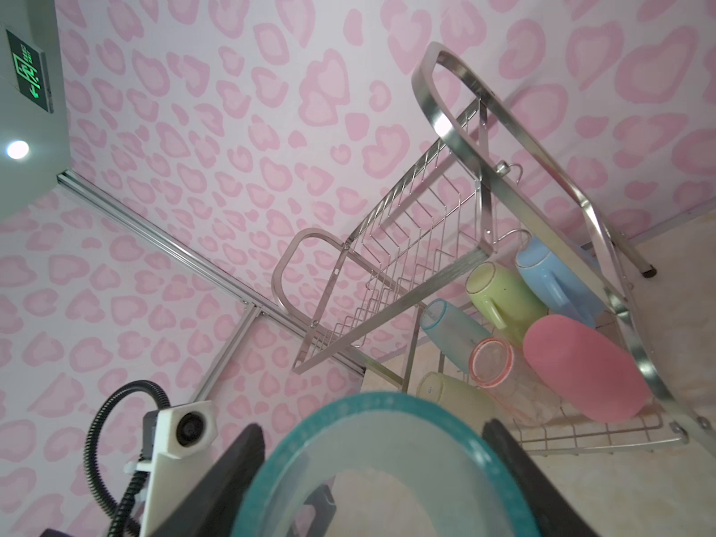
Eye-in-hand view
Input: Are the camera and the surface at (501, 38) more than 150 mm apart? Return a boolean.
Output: True
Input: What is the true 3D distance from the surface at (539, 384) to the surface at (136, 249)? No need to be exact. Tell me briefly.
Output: Just about 942 mm.
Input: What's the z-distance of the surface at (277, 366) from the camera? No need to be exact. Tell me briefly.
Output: Roughly 888 mm from the viewpoint.
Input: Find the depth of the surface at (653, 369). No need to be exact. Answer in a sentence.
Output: It's about 226 mm away.
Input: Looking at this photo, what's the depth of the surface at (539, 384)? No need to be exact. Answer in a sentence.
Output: I'd say 346 mm.
